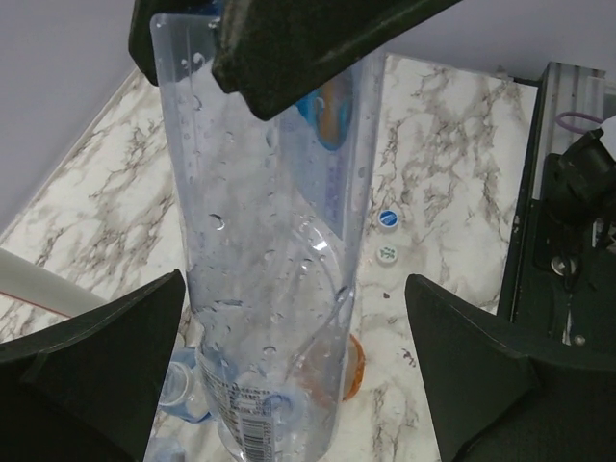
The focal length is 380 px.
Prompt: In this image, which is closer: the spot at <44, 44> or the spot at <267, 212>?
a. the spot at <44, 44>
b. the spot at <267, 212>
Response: b

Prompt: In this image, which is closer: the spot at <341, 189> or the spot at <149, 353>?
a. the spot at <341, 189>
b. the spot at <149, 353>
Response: a

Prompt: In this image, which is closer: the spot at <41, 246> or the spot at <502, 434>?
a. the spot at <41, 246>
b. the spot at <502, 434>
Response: b

